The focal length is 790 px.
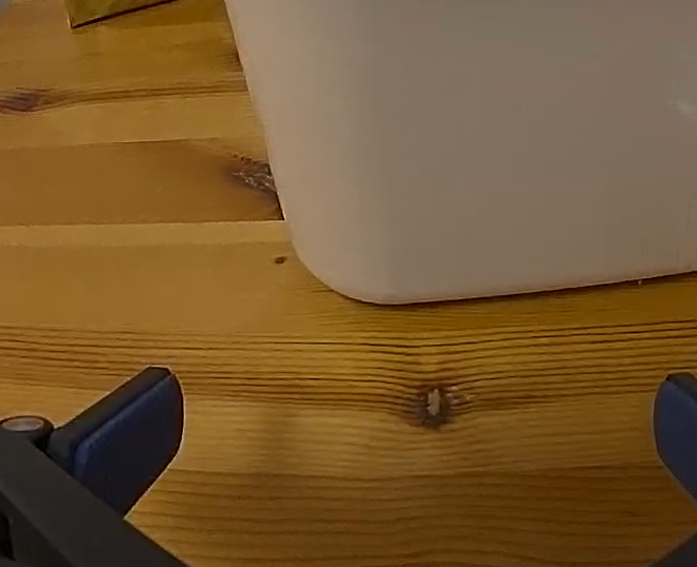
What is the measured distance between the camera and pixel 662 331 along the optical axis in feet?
0.722

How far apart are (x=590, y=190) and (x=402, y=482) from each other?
88 millimetres

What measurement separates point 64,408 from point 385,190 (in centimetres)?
11.8

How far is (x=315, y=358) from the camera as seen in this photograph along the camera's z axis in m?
0.229

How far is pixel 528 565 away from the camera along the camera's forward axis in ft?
0.588

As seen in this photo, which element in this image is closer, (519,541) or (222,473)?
(519,541)

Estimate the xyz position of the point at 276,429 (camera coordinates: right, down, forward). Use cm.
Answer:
(-2.0, 4.0, 21.4)

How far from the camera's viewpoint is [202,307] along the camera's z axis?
0.247m

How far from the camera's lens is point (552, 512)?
18.8cm

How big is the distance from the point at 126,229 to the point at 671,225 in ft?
0.597

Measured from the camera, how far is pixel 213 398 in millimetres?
224

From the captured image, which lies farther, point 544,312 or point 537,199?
point 544,312

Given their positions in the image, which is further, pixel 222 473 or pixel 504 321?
pixel 504 321

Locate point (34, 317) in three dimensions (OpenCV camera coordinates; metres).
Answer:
(-0.106, 0.013, 0.251)

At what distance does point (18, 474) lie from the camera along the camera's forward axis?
0.291 ft

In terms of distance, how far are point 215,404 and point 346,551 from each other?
5.9cm

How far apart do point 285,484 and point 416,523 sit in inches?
1.41

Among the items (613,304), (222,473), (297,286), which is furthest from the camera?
(297,286)

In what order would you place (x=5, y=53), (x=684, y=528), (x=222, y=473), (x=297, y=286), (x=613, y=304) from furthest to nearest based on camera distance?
1. (x=5, y=53)
2. (x=297, y=286)
3. (x=613, y=304)
4. (x=222, y=473)
5. (x=684, y=528)

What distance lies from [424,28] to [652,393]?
121mm

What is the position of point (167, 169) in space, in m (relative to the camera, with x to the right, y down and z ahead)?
(-0.070, -0.043, 0.295)

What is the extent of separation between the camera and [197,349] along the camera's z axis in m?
0.235

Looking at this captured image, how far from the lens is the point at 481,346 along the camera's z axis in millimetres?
225
